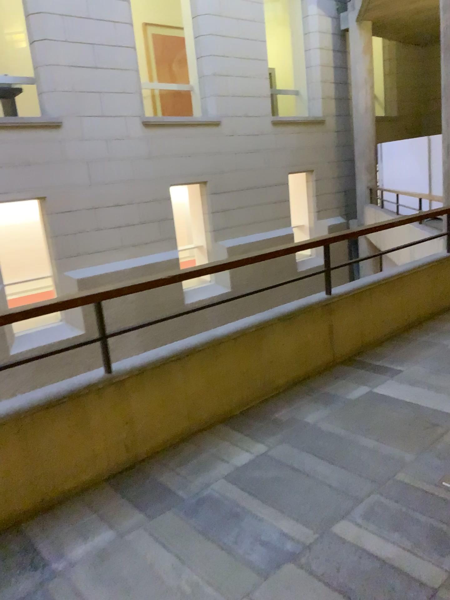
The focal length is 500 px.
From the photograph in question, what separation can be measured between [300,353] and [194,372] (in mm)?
936

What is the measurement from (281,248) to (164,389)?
4.12 feet

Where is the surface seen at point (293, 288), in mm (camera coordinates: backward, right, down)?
(-3738, 516, -38)

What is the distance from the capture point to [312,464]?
2.45 metres

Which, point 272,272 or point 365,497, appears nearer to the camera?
point 365,497

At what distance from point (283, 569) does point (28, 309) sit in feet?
5.03

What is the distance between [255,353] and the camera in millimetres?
3207

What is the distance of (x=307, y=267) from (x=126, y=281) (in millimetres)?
1555

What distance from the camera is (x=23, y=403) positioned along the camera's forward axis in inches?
88.7

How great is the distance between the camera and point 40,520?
87.9 inches

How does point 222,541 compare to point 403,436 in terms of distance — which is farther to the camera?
point 403,436

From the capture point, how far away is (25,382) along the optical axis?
2402 millimetres

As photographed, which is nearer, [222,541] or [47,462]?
[222,541]

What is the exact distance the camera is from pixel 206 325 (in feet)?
10.5

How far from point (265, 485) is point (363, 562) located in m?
0.61

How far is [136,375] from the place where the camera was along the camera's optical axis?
264 centimetres

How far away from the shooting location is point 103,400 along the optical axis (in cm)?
251

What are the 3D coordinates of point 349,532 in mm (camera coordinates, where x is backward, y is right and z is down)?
(-1951, 489, 932)

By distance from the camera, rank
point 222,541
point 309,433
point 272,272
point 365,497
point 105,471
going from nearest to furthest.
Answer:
point 222,541, point 365,497, point 105,471, point 309,433, point 272,272

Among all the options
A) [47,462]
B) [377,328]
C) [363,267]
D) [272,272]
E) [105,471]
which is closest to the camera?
[47,462]

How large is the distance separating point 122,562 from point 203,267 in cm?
158

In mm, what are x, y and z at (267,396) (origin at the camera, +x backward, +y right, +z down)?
(-3283, 284, 675)

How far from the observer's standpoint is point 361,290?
396 centimetres
